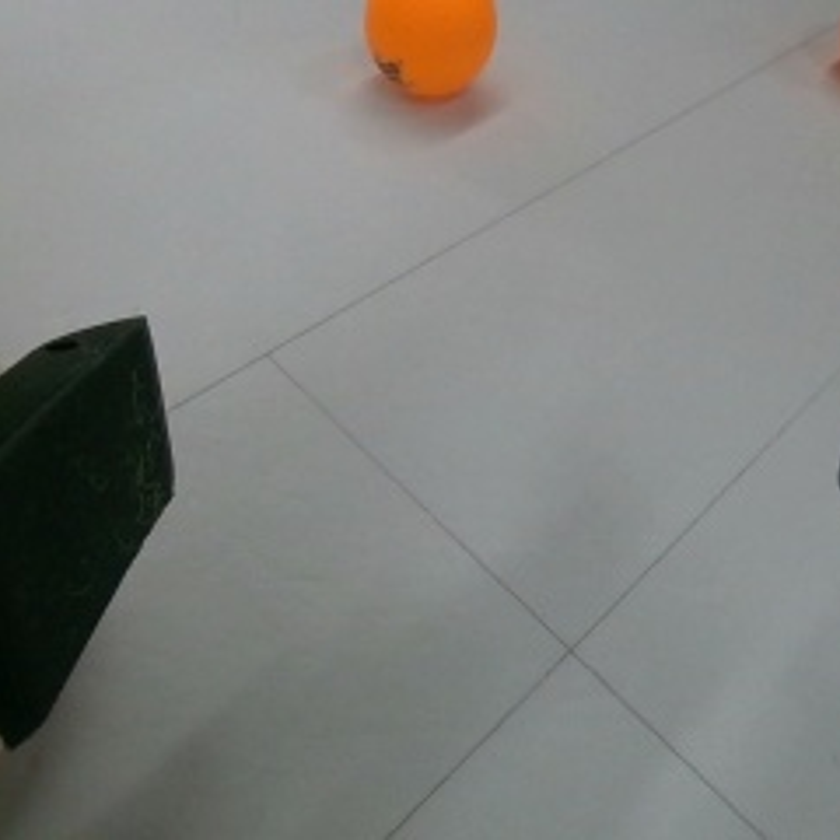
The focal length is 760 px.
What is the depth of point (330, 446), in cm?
15.8
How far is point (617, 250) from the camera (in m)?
0.205
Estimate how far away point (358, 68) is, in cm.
24.9
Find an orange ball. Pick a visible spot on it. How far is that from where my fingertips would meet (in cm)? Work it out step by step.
Where the fingertips would meet: pixel (491, 387), depth: about 10.8 cm
Orange ball: pixel (428, 36), depth: about 21.8 cm
Ahead = object depth - fingertip depth = 21.8 - 10.8 = 11.0 cm
Right of the fingertips: about -1.3 cm
Down from the fingertips: about -10.6 cm
Distance = sqrt(ahead^2 + right^2 + down^2) = sqrt(11.0^2 + (-1.3)^2 + (-10.6)^2) = 15.3 cm
